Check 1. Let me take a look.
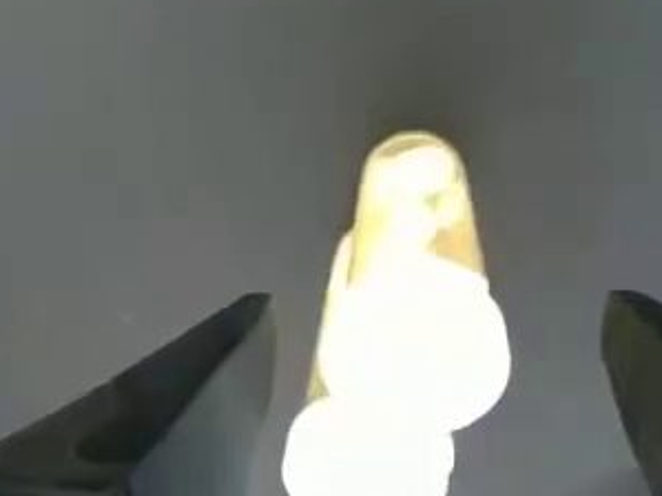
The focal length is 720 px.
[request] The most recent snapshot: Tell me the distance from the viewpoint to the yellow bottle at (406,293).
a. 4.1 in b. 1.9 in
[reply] a. 4.1 in
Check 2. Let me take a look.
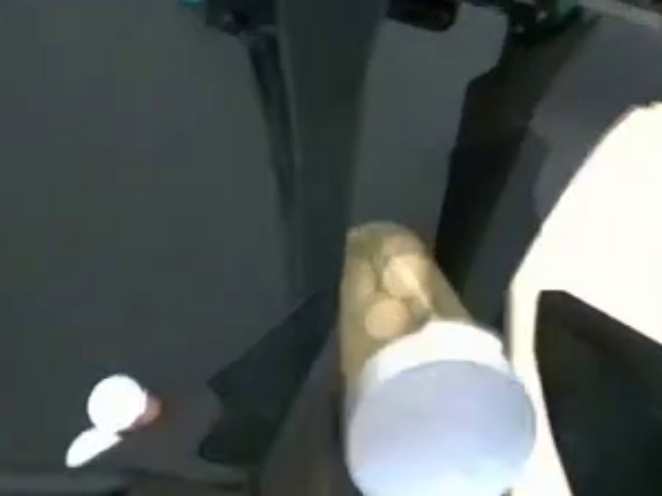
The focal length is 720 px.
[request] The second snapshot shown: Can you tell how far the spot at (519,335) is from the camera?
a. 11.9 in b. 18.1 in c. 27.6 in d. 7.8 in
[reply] a. 11.9 in
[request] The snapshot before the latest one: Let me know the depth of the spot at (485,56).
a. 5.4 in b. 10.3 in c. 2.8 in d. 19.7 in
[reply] a. 5.4 in
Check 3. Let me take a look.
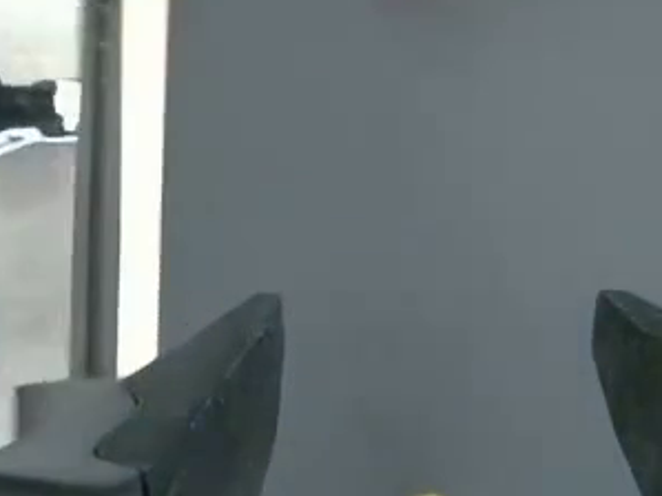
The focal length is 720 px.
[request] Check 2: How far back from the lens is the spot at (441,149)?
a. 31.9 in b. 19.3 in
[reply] b. 19.3 in
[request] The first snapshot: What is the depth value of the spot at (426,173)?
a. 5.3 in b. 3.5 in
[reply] a. 5.3 in
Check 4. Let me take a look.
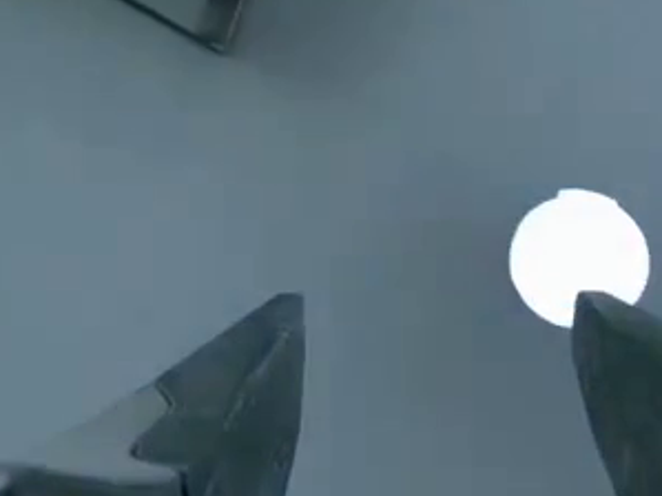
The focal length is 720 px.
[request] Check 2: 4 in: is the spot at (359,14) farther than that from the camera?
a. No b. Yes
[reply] b. Yes
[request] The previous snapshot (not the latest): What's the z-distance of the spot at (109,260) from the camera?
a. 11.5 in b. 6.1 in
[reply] a. 11.5 in
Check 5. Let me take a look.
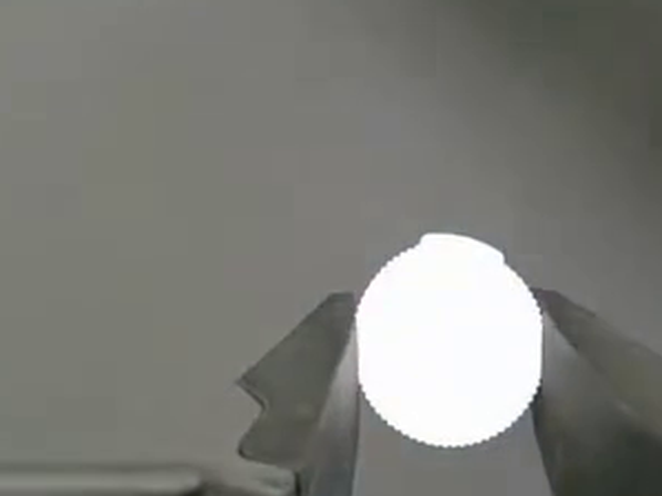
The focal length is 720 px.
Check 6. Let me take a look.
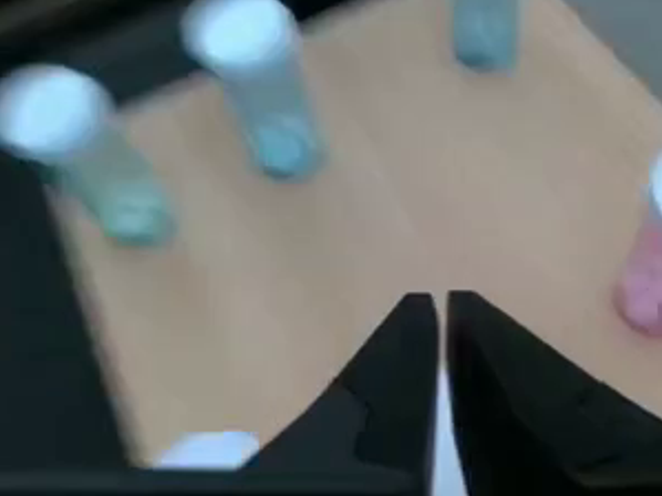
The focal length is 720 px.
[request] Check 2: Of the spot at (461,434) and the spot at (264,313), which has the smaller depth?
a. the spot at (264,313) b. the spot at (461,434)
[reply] b. the spot at (461,434)
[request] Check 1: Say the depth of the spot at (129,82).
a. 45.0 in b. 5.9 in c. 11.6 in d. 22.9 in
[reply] b. 5.9 in
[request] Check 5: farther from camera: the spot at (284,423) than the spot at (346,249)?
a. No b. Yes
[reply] a. No
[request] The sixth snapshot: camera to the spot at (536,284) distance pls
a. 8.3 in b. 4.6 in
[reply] a. 8.3 in
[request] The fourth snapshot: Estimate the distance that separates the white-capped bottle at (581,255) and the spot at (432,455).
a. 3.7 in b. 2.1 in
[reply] a. 3.7 in
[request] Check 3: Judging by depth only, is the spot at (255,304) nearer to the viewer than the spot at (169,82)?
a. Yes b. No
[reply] a. Yes
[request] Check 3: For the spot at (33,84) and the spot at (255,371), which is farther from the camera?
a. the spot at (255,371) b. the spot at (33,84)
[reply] b. the spot at (33,84)
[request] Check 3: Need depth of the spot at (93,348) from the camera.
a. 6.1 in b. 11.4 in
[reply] b. 11.4 in
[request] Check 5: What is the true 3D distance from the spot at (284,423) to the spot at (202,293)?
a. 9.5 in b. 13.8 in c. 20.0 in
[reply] a. 9.5 in
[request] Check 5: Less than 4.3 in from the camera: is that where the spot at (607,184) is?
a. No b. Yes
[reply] a. No
